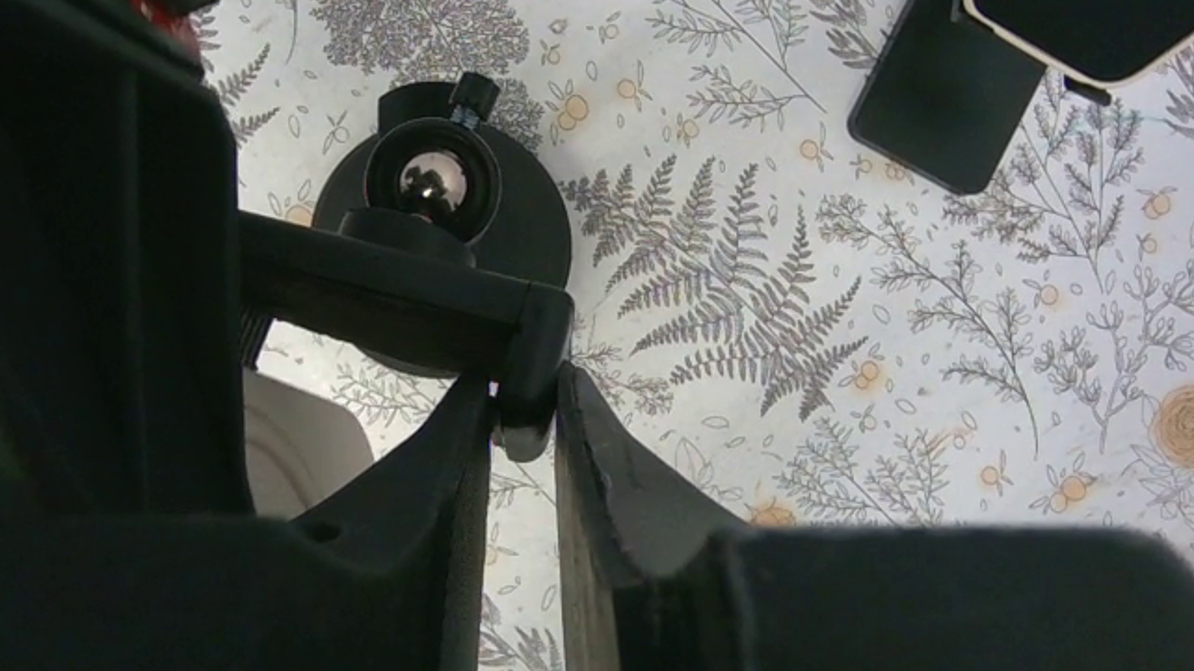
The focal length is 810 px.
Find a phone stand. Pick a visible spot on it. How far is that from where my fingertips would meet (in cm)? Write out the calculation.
Where the fingertips would meet: pixel (524, 381), depth: about 14.9 cm
Phone stand: pixel (951, 86), depth: about 36.3 cm
Forward = object depth - fingertip depth = 36.3 - 14.9 = 21.4 cm
Right of the fingertips: about 19.3 cm
Down from the fingertips: about -10.7 cm
Straight-line distance = sqrt(forward^2 + right^2 + down^2) = sqrt(21.4^2 + 19.3^2 + (-10.7)^2) = 30.7 cm
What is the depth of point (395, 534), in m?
0.073
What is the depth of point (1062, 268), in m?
0.376
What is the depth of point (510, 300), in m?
0.135
